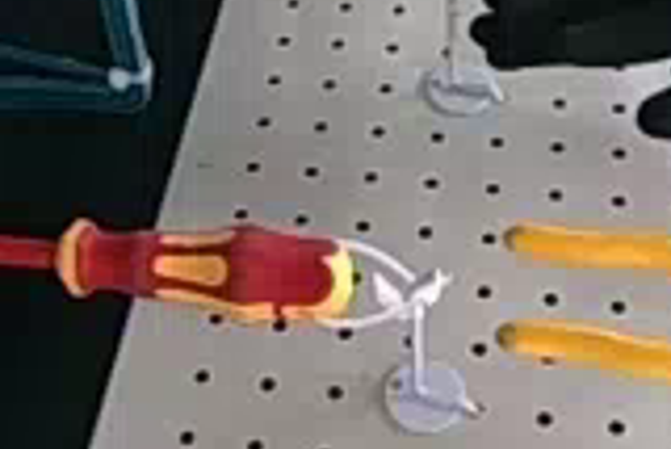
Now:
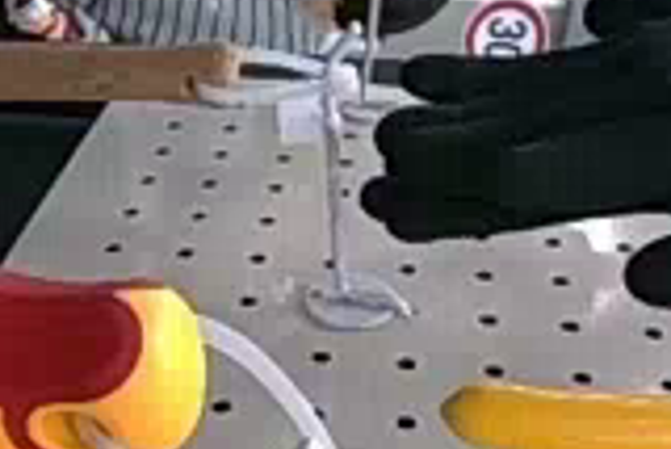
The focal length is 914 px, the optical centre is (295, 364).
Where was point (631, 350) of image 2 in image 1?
hidden
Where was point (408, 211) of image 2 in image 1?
[503, 51]
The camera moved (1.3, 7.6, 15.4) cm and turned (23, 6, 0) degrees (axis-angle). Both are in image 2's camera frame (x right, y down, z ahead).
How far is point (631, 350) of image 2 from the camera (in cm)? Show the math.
Match in image 1: hidden, so can't triangulate
Estimated depth ≈ 31.5 cm
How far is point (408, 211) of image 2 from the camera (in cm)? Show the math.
Match in image 1: (503, 51)
Lens distortion: small
Corrected for the turn = (503, 51) rotated by (-23, -6, 0) degrees = (395, 432)
Shift in y = 432 - 211 = 221 px
Pixels from centre = 432 - 364 = 68 px
Depth = (focal length * move down - pixels from centre * move ahead) / shift = (914 * 7.6 - 68 * 15.4) / 221 = (6946.4 - 1047.2) / 221 = 5899.2 / 221 = 26.7 cm
